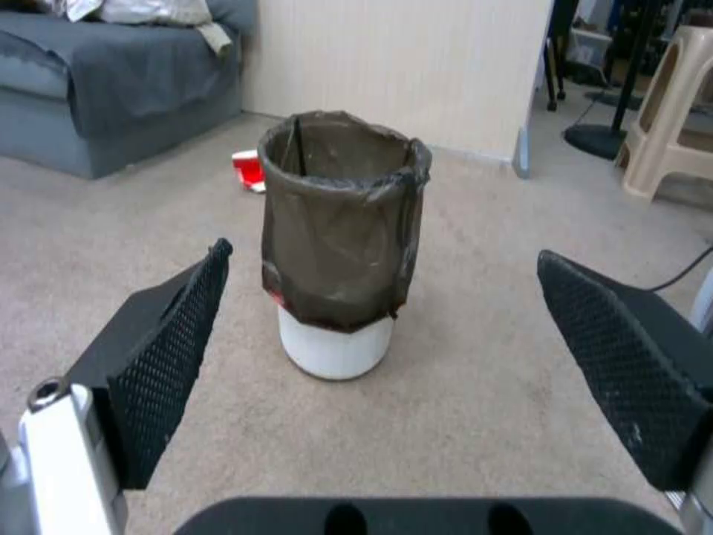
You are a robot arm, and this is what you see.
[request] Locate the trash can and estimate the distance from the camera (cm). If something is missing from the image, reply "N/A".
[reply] (x=340, y=237), 45.5 centimeters
